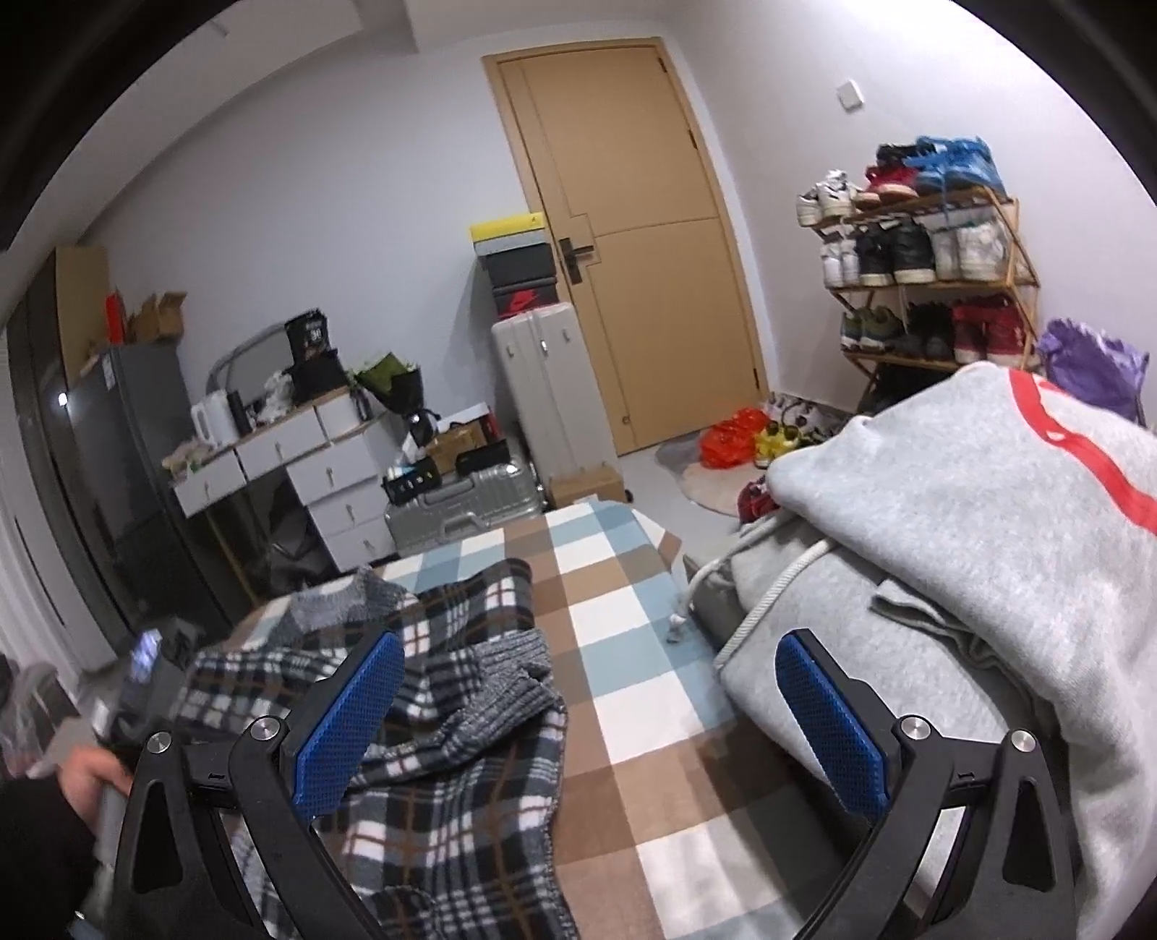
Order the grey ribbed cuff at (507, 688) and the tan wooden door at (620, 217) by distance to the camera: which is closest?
the grey ribbed cuff
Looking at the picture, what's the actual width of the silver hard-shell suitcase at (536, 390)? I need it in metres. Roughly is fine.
0.27 metres
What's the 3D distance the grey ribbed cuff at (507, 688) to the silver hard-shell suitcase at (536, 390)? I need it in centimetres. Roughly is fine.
123 centimetres
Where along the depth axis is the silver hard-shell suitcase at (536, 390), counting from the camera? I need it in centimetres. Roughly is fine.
140 centimetres
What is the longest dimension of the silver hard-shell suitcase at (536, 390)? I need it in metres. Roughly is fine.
0.56 metres
